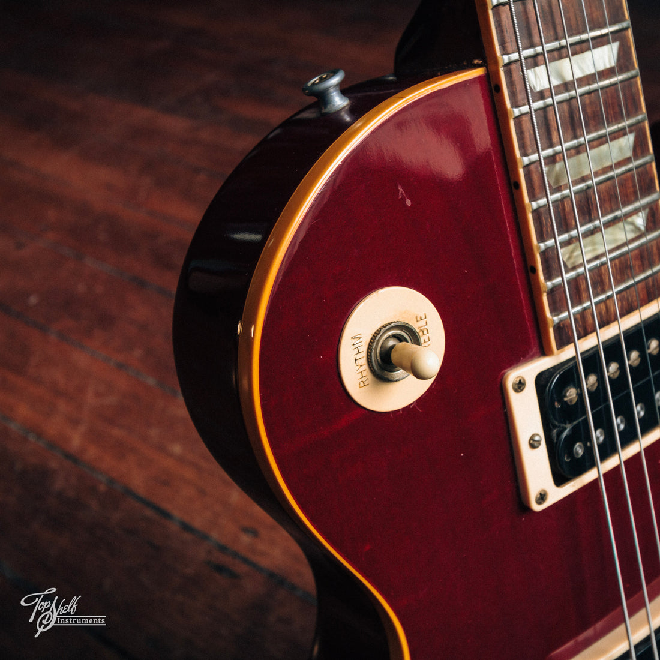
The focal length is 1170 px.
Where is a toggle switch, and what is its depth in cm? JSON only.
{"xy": [390, 348], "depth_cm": 42.7}
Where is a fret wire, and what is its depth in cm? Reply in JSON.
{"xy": [563, 41], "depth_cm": 45.0}
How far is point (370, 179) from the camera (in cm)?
41.6
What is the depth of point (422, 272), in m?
0.432
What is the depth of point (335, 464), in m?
0.428
